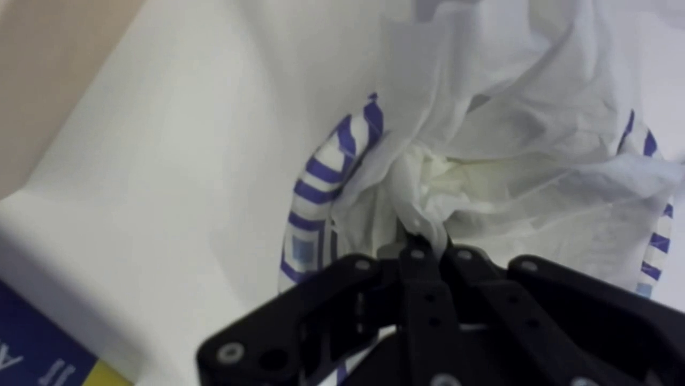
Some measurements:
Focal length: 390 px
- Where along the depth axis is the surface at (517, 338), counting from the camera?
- 3.3 inches
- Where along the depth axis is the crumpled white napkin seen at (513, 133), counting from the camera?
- 5.9 inches
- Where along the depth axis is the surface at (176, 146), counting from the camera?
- 5.9 inches
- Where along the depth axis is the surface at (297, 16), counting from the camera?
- 5.5 inches
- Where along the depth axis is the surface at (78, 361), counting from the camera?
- 6.6 inches
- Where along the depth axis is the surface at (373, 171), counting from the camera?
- 6.0 inches
